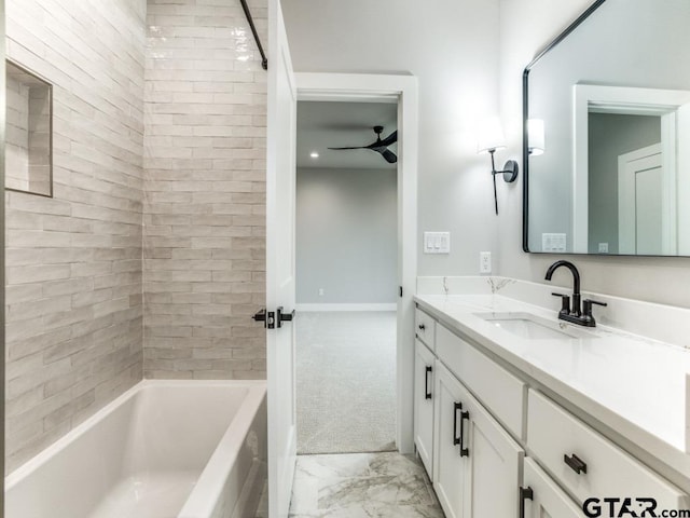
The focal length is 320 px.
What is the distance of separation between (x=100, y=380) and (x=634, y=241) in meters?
2.17

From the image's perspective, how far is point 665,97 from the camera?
100 cm

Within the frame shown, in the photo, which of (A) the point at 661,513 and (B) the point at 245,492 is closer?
(A) the point at 661,513

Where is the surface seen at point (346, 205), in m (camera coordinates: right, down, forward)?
(0.03, -0.99, 6.05)

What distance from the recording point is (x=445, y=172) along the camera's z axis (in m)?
1.91

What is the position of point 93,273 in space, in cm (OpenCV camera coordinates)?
(-107, 6, 138)

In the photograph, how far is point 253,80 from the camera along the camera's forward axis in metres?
1.74

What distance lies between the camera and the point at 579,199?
1.37 m

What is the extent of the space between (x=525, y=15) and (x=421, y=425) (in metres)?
2.22

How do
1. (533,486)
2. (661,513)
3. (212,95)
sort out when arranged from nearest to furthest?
(661,513) → (533,486) → (212,95)

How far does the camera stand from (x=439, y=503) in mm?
1498

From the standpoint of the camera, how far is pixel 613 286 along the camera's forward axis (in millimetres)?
1199

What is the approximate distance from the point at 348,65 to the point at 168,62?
96cm

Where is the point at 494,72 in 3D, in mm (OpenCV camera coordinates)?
(879, -1094, 1911)

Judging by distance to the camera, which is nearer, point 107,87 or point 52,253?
point 52,253

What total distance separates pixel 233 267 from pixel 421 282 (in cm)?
106

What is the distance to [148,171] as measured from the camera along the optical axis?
1718mm

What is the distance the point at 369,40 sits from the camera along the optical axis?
1848 millimetres

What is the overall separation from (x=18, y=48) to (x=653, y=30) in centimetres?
203

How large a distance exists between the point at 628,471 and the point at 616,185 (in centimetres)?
103

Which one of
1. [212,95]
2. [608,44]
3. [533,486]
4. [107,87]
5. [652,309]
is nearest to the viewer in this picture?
[533,486]

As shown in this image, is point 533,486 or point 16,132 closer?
point 533,486

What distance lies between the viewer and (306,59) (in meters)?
1.83
